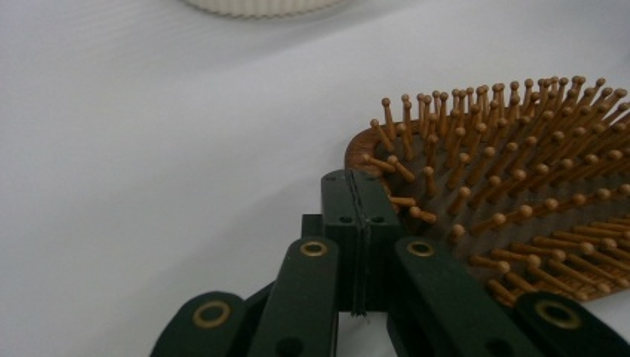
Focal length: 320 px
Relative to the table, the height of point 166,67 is 0.000 m.
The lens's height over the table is 0.110 m.
